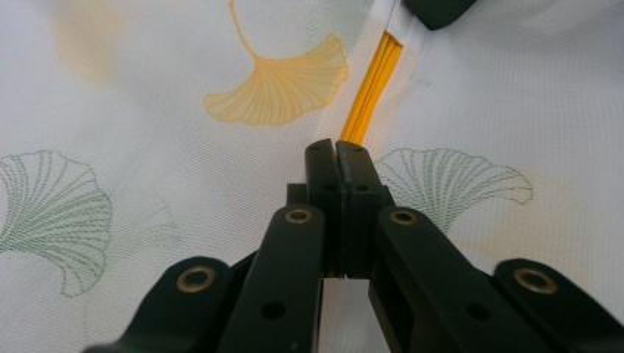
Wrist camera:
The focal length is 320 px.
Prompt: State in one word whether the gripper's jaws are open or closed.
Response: Closed

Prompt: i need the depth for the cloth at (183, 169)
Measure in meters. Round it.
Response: About 0.11 metres

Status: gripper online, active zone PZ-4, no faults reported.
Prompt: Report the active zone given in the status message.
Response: PZ-4

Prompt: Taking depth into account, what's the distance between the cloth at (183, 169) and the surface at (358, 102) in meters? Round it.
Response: About 0.07 metres

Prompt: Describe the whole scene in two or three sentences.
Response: A black gripper with brass-colored rivets reaches in from the bottom over white fabric printed with yellow and green ginkgo leaves. A narrow orange-yellow strip runs up from behind the gripper's tips. Part of a dark green or black object shows at the top edge.

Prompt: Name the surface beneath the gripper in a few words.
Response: White fabric with leaf prints

